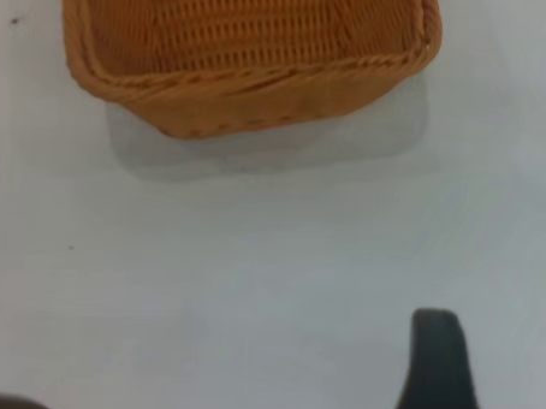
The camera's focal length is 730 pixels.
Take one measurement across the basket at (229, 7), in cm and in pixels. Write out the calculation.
True span: about 19.9 cm
Edge pixels: (63, 11), (438, 11)
Span in pixels = 438 - 63 = 375 px
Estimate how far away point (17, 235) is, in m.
0.435
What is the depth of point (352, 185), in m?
0.460
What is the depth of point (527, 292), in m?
0.435
